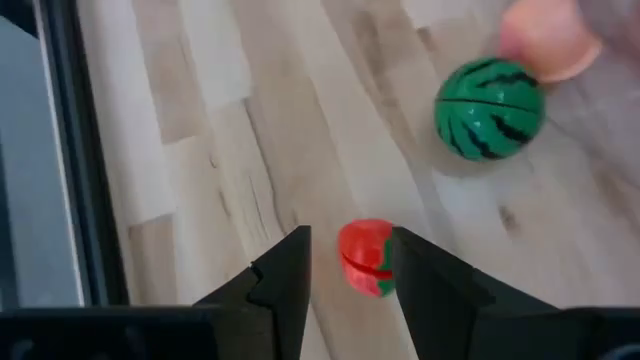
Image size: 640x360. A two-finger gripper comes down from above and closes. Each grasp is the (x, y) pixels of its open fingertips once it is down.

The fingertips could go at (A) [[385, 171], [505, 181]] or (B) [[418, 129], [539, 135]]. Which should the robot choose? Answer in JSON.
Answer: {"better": "B", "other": "misses"}

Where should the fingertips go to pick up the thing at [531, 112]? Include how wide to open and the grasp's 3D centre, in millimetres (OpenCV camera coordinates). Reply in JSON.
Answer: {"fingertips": [[425, 81], [536, 160]], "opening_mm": 82, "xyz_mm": [97, -40, 200]}

